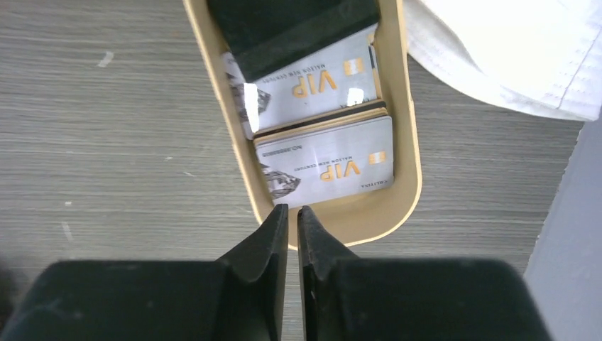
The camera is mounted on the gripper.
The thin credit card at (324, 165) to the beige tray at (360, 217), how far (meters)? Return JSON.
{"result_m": 0.042}
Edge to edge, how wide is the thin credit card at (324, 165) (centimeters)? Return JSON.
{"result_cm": 4.7}
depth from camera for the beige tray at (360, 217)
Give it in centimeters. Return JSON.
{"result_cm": 20.3}
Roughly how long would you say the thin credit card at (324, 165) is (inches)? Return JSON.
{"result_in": 3.3}
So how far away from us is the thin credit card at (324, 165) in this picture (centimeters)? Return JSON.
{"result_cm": 19.7}
